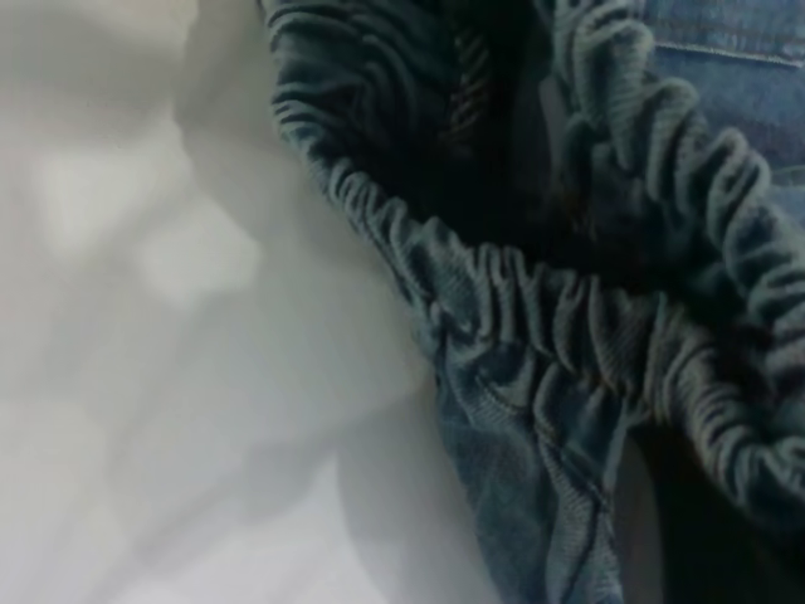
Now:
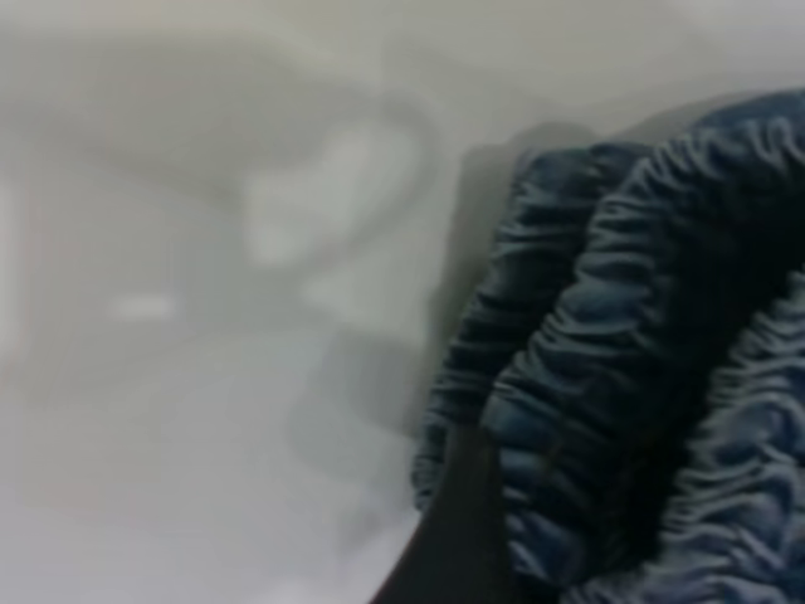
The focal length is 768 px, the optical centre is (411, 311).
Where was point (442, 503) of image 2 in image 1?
on the gripper
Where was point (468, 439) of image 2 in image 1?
on the gripper
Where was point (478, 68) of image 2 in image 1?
out of view
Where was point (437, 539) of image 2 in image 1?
on the gripper
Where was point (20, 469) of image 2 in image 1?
out of view
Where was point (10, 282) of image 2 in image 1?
out of view
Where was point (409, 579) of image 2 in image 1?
on the gripper
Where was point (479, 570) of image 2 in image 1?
on the gripper
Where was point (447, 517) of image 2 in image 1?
on the gripper
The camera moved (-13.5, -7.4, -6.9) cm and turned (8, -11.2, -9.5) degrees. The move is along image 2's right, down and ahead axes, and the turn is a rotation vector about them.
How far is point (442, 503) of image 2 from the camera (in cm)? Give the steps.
Same point in image 1: it moves with the camera, so can't triangulate
Estimated depth ≈ 10.1 cm
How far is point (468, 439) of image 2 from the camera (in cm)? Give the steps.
Same point in image 1: it moves with the camera, so can't triangulate
Estimated depth ≈ 12.1 cm
